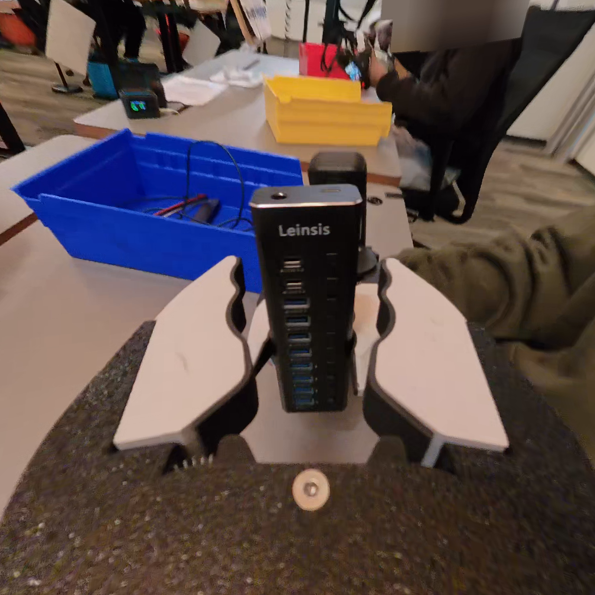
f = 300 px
**Question:** how much farther is the seated person located at (439, 82) compared to the point at (451, 413)
In centimetres, please.
**Answer:** 74.0

**Question:** how much farther is the red bin located at (315, 58) compared to the point at (450, 127)
In centimetres, please.
**Answer:** 28.8

**Question:** how much farther is the tabletop located at (34, 333) compared to the point at (577, 379)
In centimetres, please.
**Answer:** 7.8

**Question:** how much farther is the point at (213, 216) compared to the point at (369, 422)
In centimetres, please.
**Answer:** 42.3

**Question:** how much farther is the point at (573, 96) compared to the point at (537, 327)
In centimetres, please.
**Answer:** 253.9

